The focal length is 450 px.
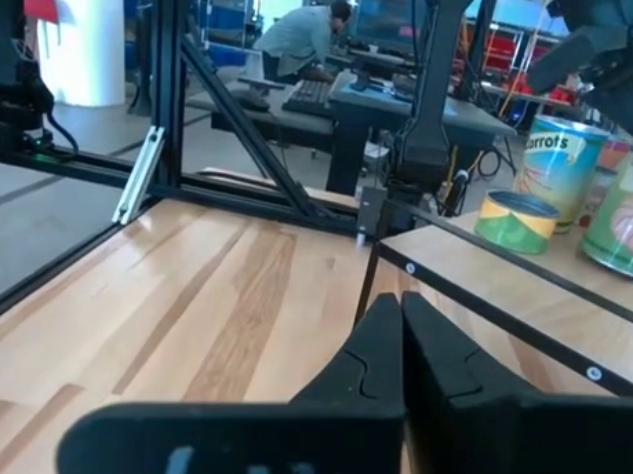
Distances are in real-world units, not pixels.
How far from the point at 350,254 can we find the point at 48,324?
1.207 ft

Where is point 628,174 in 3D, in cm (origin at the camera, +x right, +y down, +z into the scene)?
(25.0, -5.0, 34.0)

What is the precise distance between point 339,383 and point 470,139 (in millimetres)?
1120

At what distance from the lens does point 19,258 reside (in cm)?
192.4

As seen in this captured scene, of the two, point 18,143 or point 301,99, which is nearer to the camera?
point 18,143

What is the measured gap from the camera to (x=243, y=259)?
57.6 cm

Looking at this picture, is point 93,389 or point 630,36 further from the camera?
point 93,389

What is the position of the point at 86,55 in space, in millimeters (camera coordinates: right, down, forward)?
(-1814, -1436, 3662)

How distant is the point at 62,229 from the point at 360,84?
168.8 cm

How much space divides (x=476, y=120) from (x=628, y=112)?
2.744 feet

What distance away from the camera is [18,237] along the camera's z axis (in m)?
2.068

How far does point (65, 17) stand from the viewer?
3.531 metres

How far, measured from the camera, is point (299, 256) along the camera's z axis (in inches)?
23.85

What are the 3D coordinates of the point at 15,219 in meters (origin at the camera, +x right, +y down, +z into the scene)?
(-1.415, -0.081, 2.204)

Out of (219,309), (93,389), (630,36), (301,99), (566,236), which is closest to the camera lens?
(630,36)

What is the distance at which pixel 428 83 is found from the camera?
0.594 meters

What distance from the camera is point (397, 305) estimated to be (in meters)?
0.096

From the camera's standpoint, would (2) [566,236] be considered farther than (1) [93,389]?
Yes

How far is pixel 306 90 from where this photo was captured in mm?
1319

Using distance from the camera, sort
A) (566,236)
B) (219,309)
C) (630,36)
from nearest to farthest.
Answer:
(630,36) → (566,236) → (219,309)

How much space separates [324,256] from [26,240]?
1.927 m

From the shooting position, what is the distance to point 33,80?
26.97 inches

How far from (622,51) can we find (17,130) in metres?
0.793
